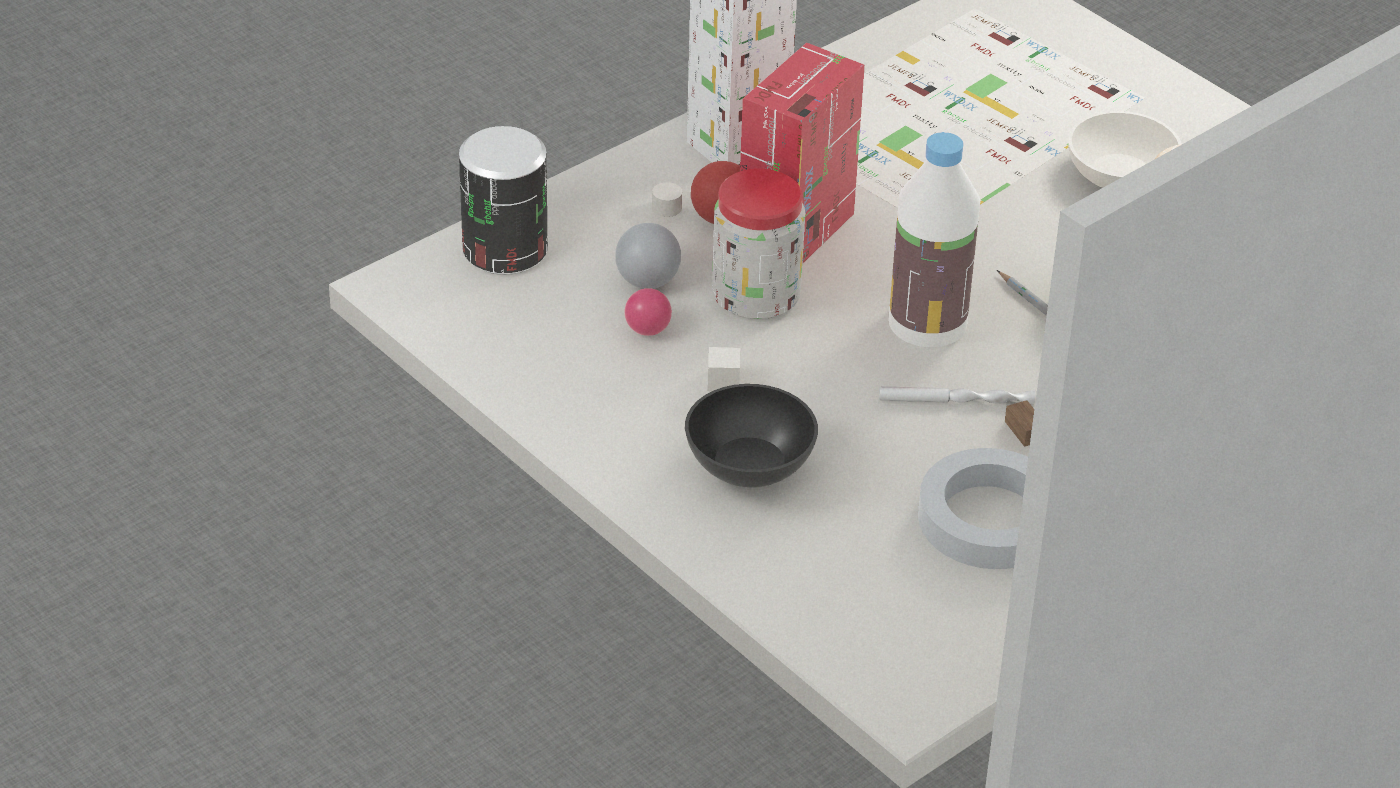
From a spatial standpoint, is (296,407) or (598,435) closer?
(598,435)

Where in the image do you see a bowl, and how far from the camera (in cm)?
(1117,144), 267.2 cm

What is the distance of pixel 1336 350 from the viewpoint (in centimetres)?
198.2

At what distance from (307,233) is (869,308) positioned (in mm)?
1231

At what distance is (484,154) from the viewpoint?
2468 mm

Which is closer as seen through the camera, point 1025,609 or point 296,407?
point 1025,609

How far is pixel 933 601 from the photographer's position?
223.0cm

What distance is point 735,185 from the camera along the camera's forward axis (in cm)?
244.1

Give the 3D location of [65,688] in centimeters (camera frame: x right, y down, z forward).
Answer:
(-64.6, 30.0, 297.2)

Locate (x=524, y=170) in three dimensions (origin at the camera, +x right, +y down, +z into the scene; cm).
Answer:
(-14.8, -18.8, 245.4)

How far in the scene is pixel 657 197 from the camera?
2.579 m

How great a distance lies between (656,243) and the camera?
2474 millimetres

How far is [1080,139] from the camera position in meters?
2.657

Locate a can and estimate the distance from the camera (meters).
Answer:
[503,200], 2.464 meters

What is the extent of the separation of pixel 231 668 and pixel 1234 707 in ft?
3.947

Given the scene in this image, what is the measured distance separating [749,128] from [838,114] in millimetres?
80

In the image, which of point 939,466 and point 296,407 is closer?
point 939,466

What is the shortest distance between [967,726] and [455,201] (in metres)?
1.625

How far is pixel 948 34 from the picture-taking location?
2.818 m
